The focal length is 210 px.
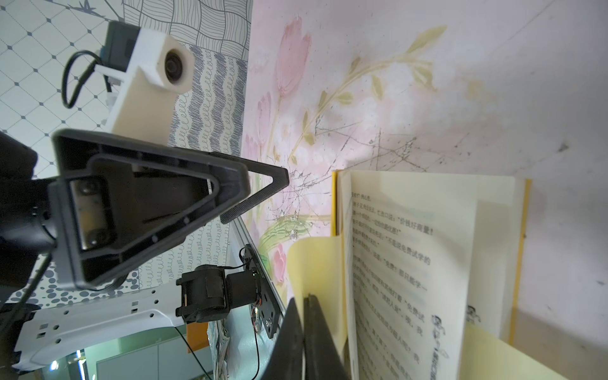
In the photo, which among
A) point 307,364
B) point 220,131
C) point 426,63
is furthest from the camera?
point 220,131

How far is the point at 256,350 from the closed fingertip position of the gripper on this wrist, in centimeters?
50.1

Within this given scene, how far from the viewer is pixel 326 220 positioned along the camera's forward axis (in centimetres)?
26.5

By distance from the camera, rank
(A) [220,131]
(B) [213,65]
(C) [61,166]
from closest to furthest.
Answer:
(C) [61,166] → (B) [213,65] → (A) [220,131]

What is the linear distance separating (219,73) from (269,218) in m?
0.400

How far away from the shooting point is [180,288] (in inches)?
15.43

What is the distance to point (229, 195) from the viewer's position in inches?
4.35

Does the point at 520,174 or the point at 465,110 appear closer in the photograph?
the point at 520,174

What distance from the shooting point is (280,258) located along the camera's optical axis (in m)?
0.386

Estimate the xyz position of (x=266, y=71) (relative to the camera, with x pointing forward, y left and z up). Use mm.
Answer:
(433, 70, 217)

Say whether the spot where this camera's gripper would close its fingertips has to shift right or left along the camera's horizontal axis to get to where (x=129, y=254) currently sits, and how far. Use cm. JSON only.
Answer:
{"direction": "left", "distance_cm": 9.1}

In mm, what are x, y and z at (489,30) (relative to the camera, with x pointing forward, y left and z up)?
(126, -113, 86)

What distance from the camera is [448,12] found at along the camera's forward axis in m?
0.146

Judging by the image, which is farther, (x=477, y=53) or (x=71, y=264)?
(x=477, y=53)

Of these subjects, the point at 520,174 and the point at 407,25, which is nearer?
the point at 520,174

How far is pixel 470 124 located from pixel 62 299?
0.899m

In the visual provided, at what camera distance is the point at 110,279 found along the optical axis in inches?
4.38

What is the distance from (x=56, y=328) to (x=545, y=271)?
54.6 cm

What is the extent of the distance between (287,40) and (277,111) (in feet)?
0.353

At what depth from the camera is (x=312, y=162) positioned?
29.3cm

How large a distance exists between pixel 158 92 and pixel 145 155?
75 millimetres

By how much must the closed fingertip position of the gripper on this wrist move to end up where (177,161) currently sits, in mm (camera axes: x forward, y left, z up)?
(13, 64, 62)

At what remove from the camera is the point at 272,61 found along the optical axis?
0.409m

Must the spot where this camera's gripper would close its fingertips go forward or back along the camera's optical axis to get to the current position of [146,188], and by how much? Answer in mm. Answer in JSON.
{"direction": "forward", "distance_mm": 19}

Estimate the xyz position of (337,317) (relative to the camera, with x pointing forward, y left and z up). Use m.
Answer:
(0.090, -0.015, -0.052)

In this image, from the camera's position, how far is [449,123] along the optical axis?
145mm

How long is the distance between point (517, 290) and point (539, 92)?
3.85 inches
